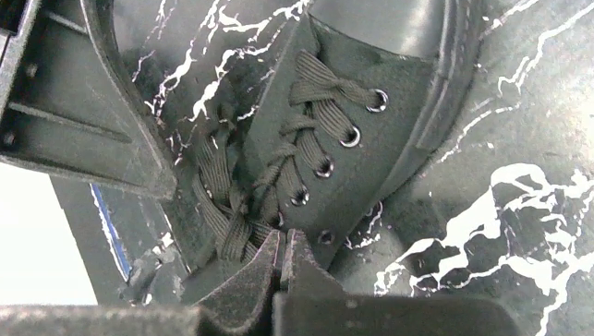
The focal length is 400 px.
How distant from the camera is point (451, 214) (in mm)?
180

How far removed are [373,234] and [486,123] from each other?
7.5 centimetres

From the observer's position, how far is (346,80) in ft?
0.51

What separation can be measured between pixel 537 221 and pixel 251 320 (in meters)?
0.14

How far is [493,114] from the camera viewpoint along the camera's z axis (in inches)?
6.76

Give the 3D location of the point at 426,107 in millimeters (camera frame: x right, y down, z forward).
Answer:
(51, -24, 158)

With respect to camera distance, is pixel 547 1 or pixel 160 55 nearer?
pixel 547 1

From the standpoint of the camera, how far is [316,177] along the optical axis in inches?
6.50

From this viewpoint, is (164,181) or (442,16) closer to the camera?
(442,16)

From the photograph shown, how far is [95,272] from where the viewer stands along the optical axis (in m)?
0.35

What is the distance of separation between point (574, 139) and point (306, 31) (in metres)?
0.12

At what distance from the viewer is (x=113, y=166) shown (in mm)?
190

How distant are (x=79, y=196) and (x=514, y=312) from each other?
1.182 ft

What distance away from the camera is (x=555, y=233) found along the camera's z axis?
0.513ft

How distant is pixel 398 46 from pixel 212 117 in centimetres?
15.1

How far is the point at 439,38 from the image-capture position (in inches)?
5.96

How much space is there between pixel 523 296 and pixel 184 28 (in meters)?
0.27

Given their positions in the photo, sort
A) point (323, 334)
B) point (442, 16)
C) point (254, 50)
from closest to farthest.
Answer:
point (323, 334)
point (442, 16)
point (254, 50)

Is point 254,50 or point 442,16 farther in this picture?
point 254,50

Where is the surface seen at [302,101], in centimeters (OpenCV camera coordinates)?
(0.3, -2.9, 17.5)

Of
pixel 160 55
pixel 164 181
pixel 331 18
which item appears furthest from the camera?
pixel 160 55

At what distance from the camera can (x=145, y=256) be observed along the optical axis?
301 mm

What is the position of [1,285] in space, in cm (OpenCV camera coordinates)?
(-35.7, 14.2, 48.0)
